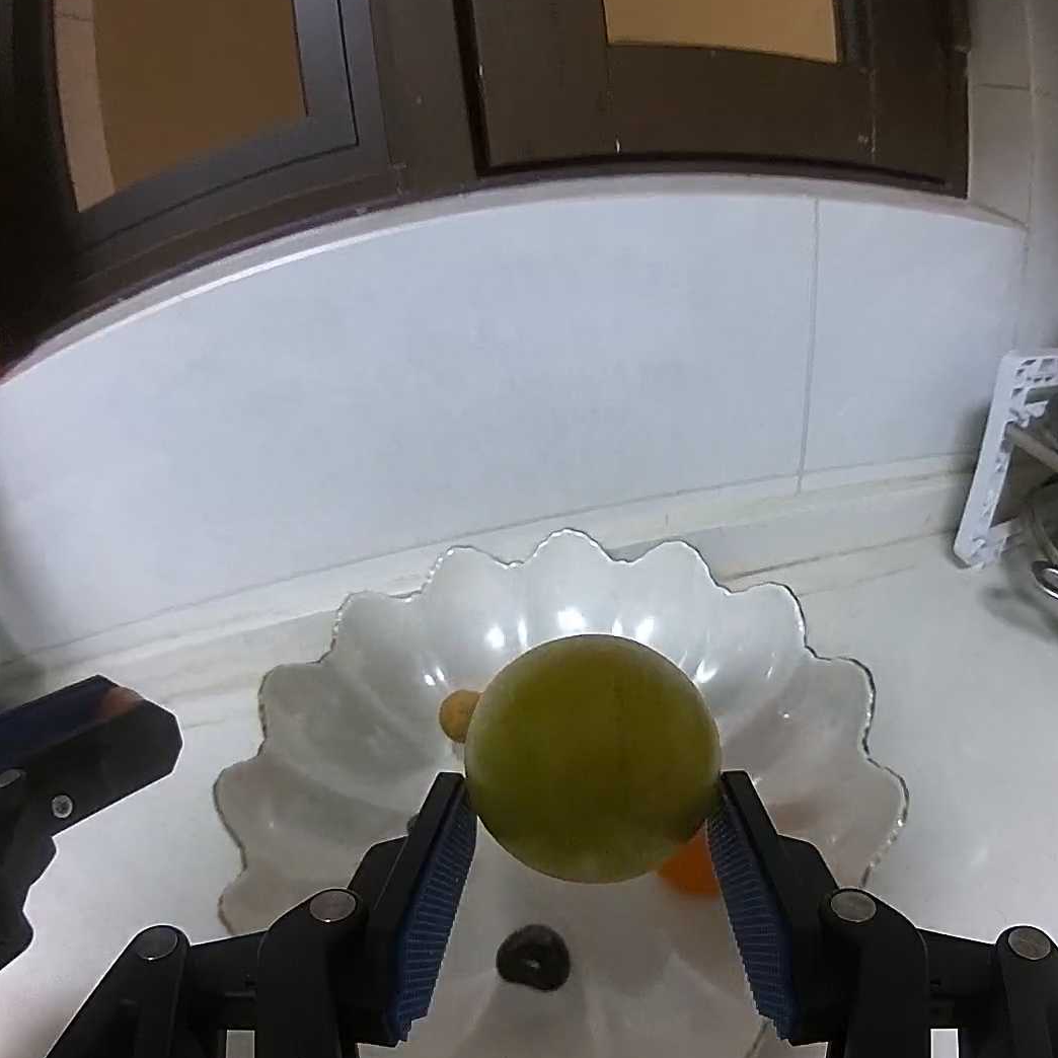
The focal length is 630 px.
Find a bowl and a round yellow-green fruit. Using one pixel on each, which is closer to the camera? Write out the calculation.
Bowl: at (652, 1011), depth ≈ 20.3 cm
Round yellow-green fruit: at (590, 751), depth ≈ 9.7 cm
Comparison: 9.7 < 20.3
Answer: round yellow-green fruit
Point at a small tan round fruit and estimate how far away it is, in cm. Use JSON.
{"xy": [455, 700], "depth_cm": 31.3}
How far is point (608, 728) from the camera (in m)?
0.098
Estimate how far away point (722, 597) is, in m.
0.314
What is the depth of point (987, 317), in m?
0.336
